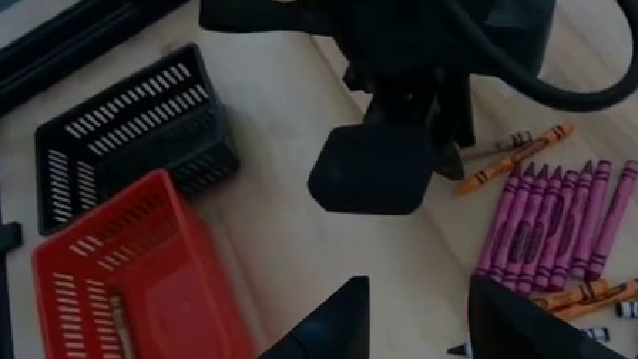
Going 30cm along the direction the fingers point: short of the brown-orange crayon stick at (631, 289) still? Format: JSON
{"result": false}
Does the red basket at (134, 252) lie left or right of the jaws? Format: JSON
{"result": "left"}
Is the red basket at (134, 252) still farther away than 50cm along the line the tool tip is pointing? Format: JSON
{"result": false}
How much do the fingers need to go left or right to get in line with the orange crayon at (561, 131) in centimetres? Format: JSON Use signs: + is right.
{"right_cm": 11.6}
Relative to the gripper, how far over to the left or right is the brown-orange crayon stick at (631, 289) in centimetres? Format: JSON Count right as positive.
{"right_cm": 13.5}
